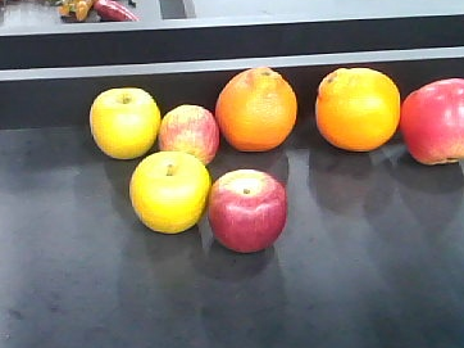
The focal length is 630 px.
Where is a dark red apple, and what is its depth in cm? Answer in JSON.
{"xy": [246, 198], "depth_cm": 59.2}
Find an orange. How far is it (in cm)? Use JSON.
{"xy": [255, 111], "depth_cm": 69.4}
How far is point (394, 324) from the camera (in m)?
0.568
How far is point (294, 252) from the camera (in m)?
0.630
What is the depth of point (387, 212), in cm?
67.2
